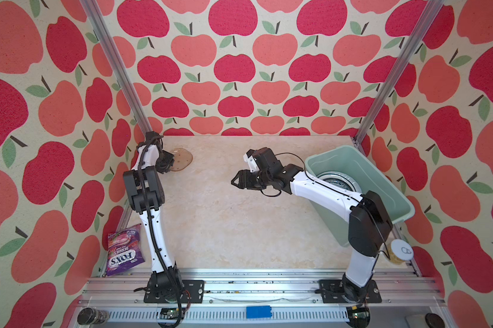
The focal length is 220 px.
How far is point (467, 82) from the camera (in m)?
0.66
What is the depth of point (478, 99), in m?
0.63
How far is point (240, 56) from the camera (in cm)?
93.0
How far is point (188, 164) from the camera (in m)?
1.10
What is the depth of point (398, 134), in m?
0.97
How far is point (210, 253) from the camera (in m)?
0.84
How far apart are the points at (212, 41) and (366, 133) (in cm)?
93.3
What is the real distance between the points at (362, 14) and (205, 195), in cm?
96.3
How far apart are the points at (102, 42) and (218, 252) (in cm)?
93.0
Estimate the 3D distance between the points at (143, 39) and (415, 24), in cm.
105.0
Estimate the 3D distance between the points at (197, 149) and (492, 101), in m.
1.10
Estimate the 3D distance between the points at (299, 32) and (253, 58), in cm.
20.5
